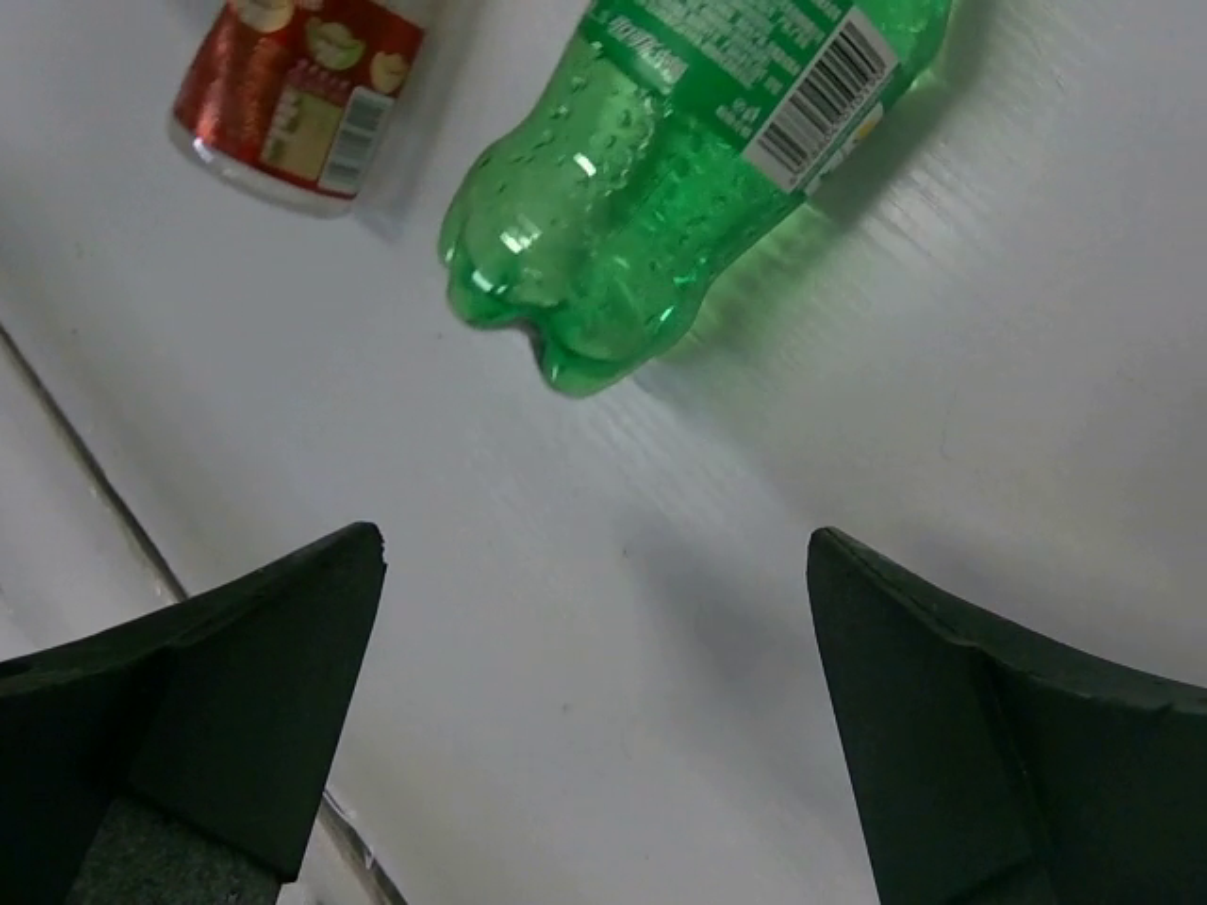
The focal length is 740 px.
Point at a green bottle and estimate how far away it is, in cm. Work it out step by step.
Location: (689, 121)
Endpoints: (575, 38), (775, 222)
Size in the image = √((775 − 575)² + (222 − 38)²) = 272 px
True size ≈ 5.5 cm
Depth = focal length × true size ÷ size in the image = 740 × 5.5 ÷ 272 = 15.0 cm
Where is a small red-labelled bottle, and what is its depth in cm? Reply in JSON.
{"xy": [291, 85], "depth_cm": 19.8}
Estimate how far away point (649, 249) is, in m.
0.155
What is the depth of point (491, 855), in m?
0.272
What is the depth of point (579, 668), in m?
0.239
